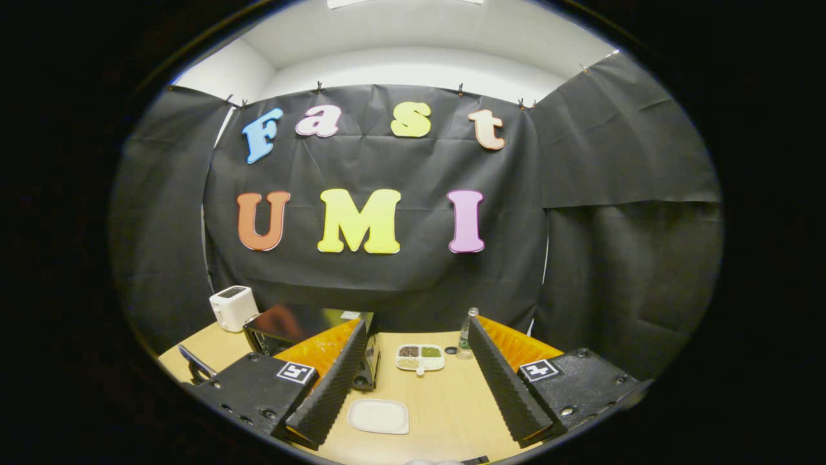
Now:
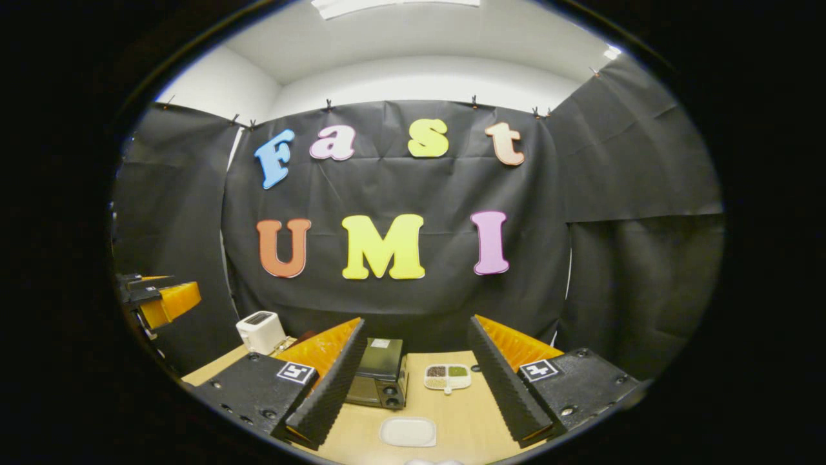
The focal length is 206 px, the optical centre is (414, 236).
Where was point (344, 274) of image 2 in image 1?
[320, 246]
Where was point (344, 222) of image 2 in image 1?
[323, 195]
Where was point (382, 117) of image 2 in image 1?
[369, 98]
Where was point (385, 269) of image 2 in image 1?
[360, 243]
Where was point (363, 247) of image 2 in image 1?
[340, 219]
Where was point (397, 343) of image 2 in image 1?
[367, 316]
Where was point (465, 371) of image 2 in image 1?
[438, 352]
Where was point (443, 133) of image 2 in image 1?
[426, 115]
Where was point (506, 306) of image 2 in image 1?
[481, 287]
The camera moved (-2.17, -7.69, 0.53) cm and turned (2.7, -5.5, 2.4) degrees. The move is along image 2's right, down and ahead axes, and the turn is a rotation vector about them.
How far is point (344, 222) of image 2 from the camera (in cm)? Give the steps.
Same point in image 1: (323, 195)
Lens distortion: too large to triangulate
Estimated depth ≈ 87.0 cm
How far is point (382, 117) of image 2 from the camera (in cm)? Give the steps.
Same point in image 1: (369, 98)
Lens distortion: too large to triangulate
Estimated depth ≈ 90.3 cm
